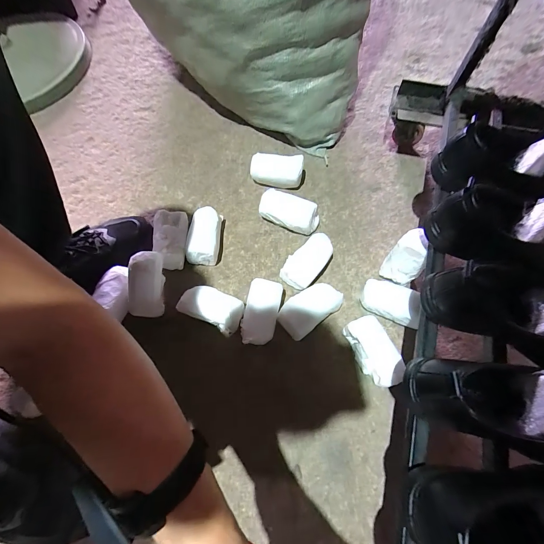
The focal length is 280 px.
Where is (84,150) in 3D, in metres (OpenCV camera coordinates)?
(-0.463, -0.300, 0.698)

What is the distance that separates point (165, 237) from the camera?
21.73 inches

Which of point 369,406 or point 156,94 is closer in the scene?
point 369,406

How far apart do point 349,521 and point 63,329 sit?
1.567 ft

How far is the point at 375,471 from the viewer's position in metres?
0.440

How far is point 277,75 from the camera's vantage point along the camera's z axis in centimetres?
55.5

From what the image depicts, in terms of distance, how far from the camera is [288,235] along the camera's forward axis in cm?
60.3

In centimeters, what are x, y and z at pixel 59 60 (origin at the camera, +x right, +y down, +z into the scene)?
(-60.5, -60.0, 80.3)

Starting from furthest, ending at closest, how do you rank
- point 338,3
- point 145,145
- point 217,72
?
point 145,145 > point 217,72 > point 338,3

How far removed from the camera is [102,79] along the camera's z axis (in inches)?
31.13

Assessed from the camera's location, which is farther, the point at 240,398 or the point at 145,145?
the point at 145,145

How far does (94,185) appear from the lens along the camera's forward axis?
0.655 metres

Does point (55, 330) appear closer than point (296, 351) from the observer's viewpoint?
Yes

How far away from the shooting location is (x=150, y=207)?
25.10 inches

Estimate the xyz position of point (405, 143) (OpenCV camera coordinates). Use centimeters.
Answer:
(32.1, -30.9, 67.8)

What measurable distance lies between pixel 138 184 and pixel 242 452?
0.595 m

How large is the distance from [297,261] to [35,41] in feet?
3.128

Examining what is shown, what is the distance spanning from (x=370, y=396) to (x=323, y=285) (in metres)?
0.205

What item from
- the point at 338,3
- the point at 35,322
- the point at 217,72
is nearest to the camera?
the point at 35,322

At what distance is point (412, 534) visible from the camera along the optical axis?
30.7 centimetres

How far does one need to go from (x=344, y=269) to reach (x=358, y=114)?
464 millimetres

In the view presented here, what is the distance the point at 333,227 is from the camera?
2.016 ft

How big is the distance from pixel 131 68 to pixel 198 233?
2.021 feet
